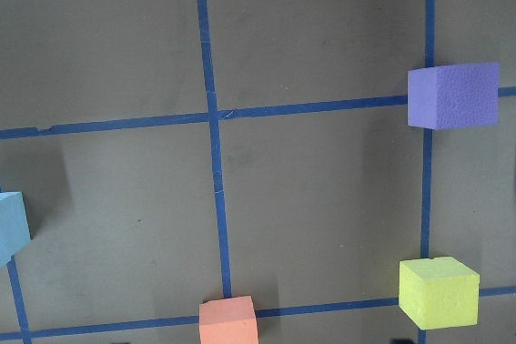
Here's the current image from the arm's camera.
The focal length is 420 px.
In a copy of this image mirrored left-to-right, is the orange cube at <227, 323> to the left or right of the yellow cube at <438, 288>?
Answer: right
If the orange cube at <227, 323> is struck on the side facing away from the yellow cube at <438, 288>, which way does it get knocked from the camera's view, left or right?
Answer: right
